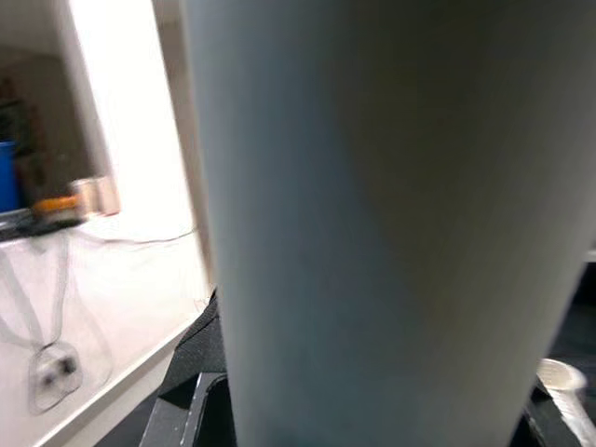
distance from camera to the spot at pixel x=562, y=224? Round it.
5 centimeters
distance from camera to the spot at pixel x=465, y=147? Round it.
4 centimeters
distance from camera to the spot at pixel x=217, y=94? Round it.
5 centimeters
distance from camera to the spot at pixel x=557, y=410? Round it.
6 centimeters
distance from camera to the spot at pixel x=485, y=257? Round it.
5 centimeters
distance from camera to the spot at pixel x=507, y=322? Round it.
5 centimeters
